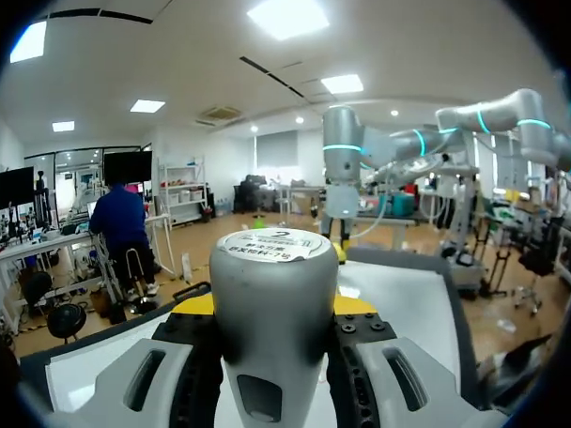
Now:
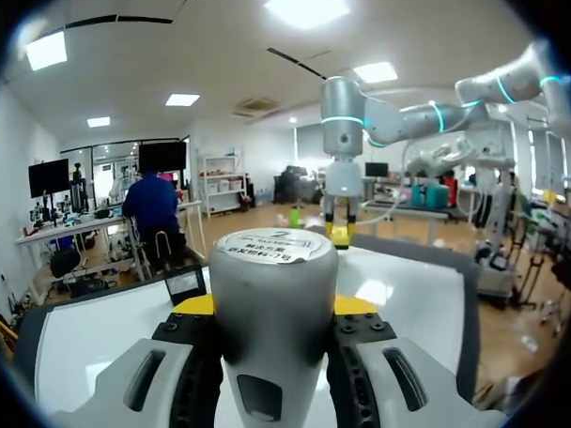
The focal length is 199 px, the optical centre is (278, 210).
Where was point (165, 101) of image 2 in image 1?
[131, 107]
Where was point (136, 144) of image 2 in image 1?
[98, 151]
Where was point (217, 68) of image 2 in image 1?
[186, 74]
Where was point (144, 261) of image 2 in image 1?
[112, 279]
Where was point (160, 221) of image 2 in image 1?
[129, 237]
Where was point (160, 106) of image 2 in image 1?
[124, 112]
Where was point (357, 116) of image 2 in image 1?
[357, 145]
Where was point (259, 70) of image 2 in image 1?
[227, 79]
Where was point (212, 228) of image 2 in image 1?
[177, 240]
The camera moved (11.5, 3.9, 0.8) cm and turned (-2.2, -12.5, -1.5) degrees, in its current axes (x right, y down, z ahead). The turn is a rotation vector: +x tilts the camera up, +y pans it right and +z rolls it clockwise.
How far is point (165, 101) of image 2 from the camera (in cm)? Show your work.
Match in image 1: (131, 107)
Lens distortion: too large to triangulate
Depth by eye ≈ 306.1 cm
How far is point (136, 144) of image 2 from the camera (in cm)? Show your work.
Match in image 1: (98, 151)
Lens distortion: too large to triangulate
Depth by eye ≈ 442.9 cm
